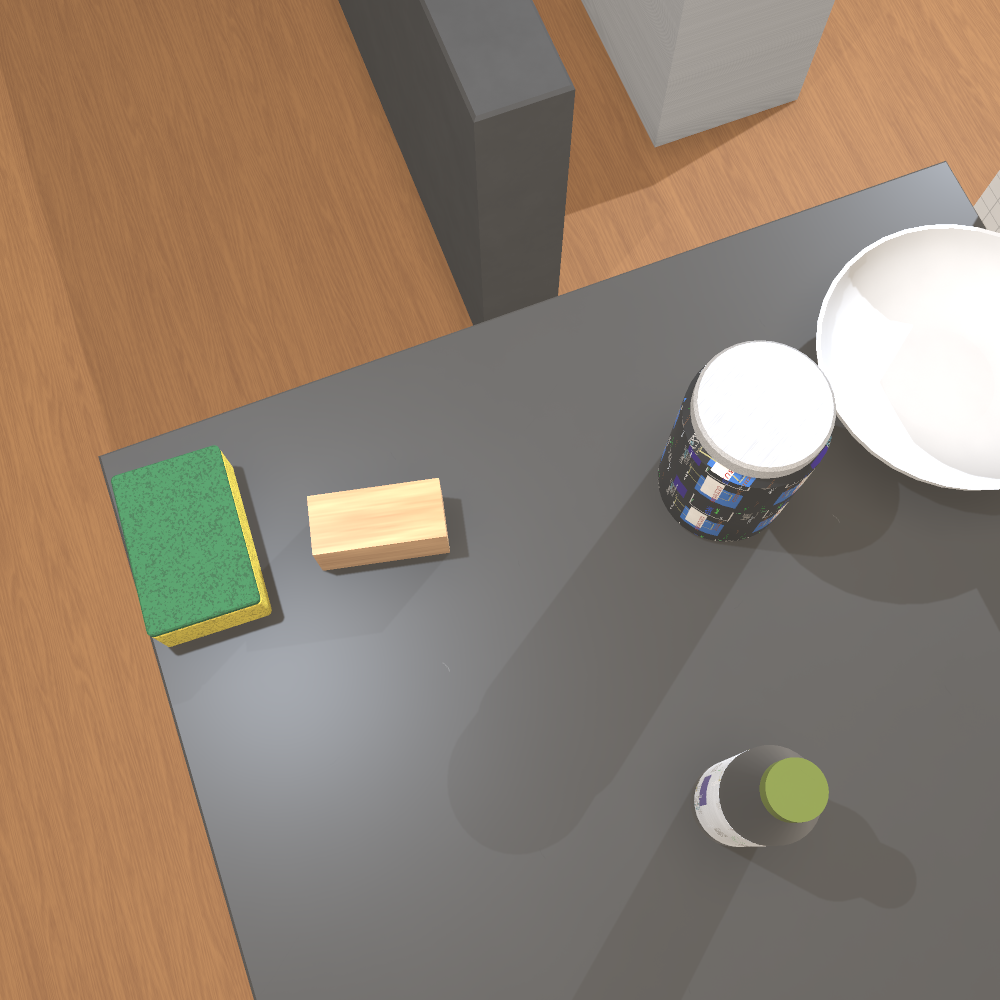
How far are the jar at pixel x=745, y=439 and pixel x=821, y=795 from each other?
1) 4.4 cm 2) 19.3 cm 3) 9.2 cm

2)

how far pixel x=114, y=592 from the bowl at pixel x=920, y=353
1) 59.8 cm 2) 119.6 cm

2)

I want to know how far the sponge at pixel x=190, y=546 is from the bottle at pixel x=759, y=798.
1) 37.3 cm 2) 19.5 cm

1)

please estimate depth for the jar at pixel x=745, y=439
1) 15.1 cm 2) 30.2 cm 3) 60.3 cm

3)

